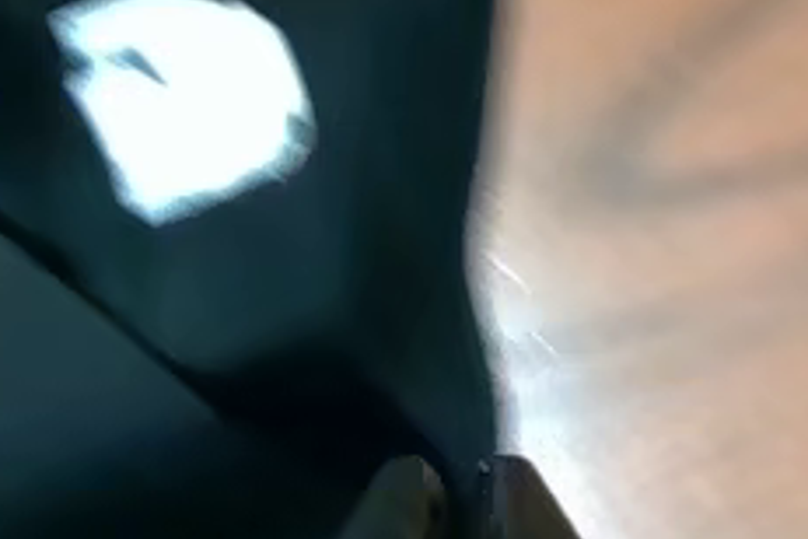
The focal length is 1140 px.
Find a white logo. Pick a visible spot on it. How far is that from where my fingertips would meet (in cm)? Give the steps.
Where the fingertips would meet: at (448, 517), depth ≈ 9.5 cm
White logo: at (183, 78), depth ≈ 18.2 cm
Forward = object depth − fingertip depth = 18.2 − 9.5 = 8.7 cm
Right of the fingertips ≈ -4.3 cm
Down from the fingertips ≈ -3.9 cm
Straight-line distance = √(forward² + right² + down²) = √(8.7² + (-4.3)² + (-3.9)²) = 10.5 cm
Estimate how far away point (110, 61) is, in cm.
17.8
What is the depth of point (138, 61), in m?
0.179
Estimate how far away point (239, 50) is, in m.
0.184
